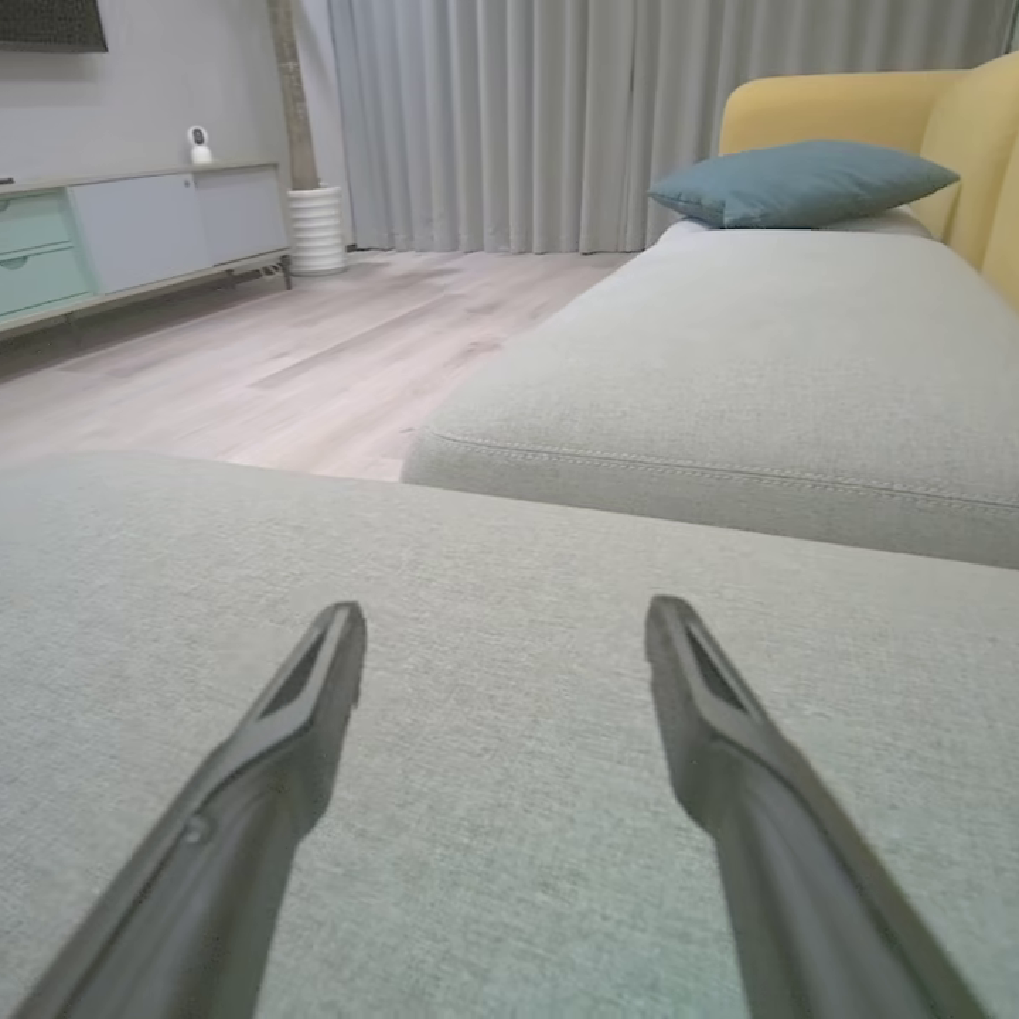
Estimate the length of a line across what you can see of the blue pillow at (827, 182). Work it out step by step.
Physical span ≈ 62.8 cm
Edges: (651, 188), (955, 179)
Span in the image = sqrt((955 - 651)^2 + (188 - 179)^2) = 304 px
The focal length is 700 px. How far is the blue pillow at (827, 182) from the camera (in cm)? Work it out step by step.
Distance from the camera = focal length * physical span / span in the image = 700 * 62.8 / 304 = 144.6 cm
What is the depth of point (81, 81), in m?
2.321
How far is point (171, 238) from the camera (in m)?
2.370
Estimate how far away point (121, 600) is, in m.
0.291
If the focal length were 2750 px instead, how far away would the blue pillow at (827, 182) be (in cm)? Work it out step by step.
Distance from the camera = focal length * physical span / span in the image = 2750 * 62.8 / 304 = 568.1 cm
